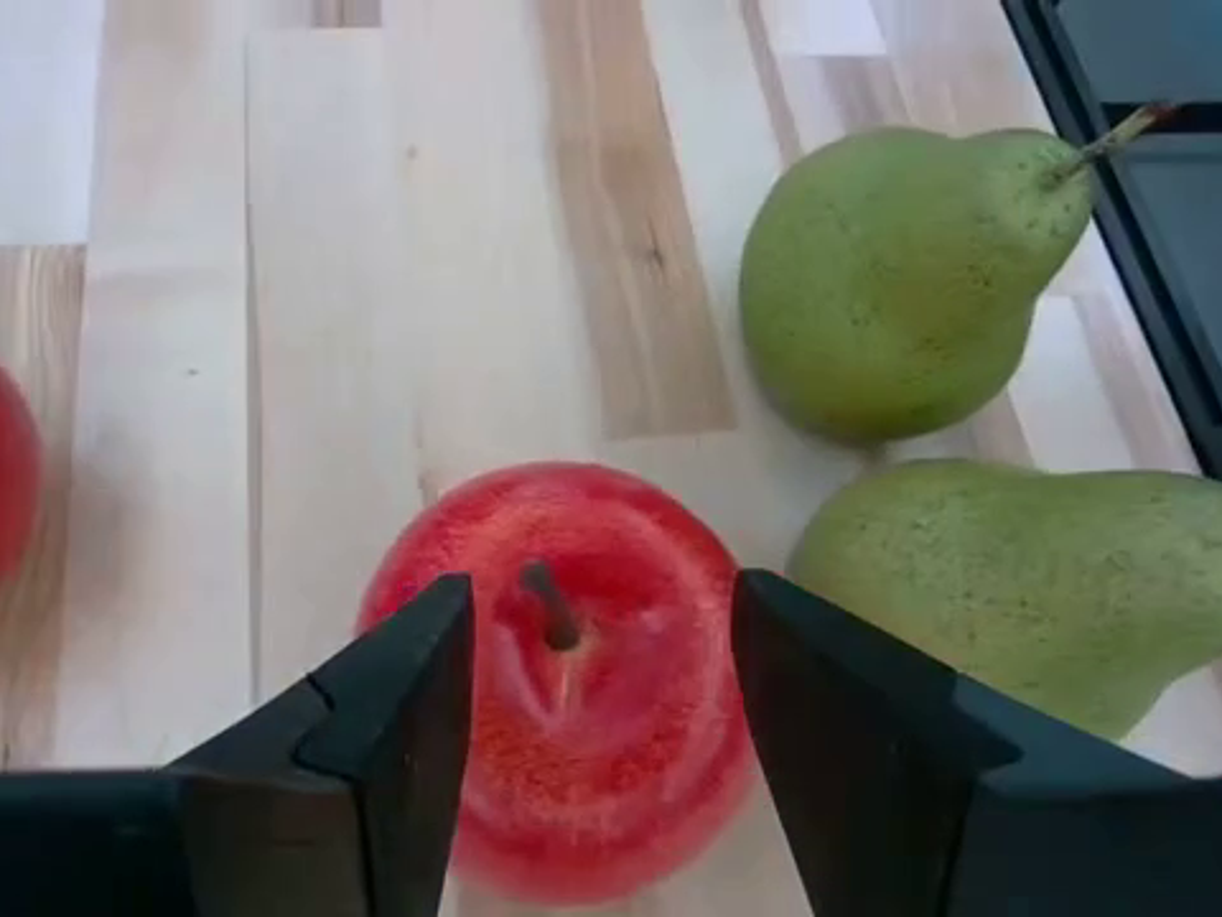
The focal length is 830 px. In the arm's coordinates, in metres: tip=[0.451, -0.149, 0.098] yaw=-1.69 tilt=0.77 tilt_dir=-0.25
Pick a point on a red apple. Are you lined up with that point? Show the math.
Red apple: at (571, 676)
Spot straight below the gripper: (567, 655)
Offset right in the picture ≈ 0.001 m
Offset up in the picture ≈ -0.003 m
Picture right, in the arm's axes = (cos(yaw), sin(yaw)) = (cos(-1.69), sin(-1.69)) = (-0.119, -0.993)
Picture up, in the arm's axes = (-sin(yaw), cos(yaw)) = (0.993, -0.119)
Move = offset right × picture right + offset up × picture up = 0.001 × (-0.119, -0.993) + (-0.003) × (0.993, -0.119) = (-0.003, -0.001) m
Target = tip + move = (0.451, -0.149) + (-0.003, -0.001) = (0.448, -0.150) m
Distance to move = √((-0.003)² + (-0.001)²) = 0.003 m
Lined up (within 0.02 m)? 0.003 < 0.02, so yes
